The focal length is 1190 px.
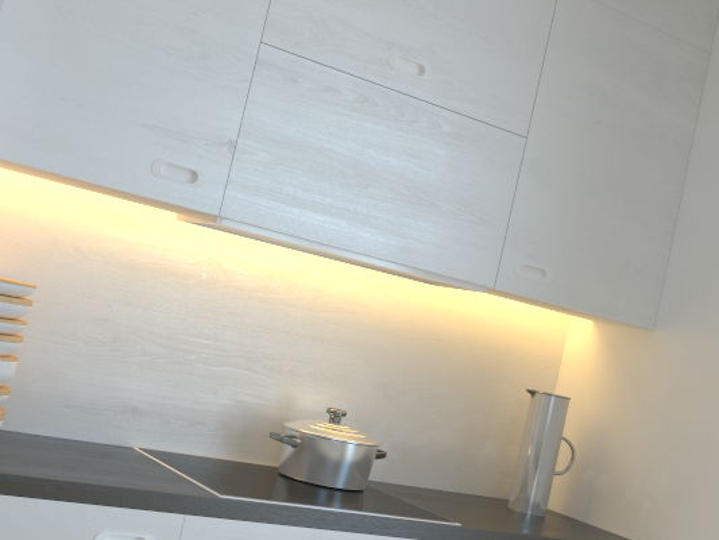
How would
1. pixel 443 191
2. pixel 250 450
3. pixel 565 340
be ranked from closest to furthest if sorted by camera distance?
pixel 443 191, pixel 250 450, pixel 565 340

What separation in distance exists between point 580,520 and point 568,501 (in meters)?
0.08

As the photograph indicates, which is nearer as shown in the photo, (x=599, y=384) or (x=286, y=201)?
(x=286, y=201)

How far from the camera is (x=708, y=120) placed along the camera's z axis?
136 inches

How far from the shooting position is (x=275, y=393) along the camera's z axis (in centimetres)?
331

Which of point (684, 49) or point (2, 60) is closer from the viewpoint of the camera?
point (2, 60)

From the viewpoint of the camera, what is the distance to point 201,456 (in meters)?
3.19

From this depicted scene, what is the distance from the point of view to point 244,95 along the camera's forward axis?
2787 mm

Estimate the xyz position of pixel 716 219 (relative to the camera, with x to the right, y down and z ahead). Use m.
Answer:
(1.02, -0.14, 3.33)

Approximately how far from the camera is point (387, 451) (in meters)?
3.50

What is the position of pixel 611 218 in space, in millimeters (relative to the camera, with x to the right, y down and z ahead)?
(719, -148, 3353)

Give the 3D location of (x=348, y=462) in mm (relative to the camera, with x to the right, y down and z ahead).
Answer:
(-26, 495, 3102)

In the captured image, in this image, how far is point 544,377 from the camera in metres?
3.76

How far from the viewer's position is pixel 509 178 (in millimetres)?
3167

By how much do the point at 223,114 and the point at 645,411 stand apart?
152 cm

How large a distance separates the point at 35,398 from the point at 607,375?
1.65m

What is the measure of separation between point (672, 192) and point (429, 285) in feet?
2.53

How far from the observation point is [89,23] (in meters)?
2.61

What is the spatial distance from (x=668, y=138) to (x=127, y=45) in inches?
63.7

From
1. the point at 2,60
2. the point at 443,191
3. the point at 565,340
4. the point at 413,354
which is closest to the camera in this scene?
the point at 2,60

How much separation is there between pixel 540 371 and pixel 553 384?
0.23ft

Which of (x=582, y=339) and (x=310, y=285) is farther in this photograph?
(x=582, y=339)

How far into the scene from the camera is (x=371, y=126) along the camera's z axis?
2.95m
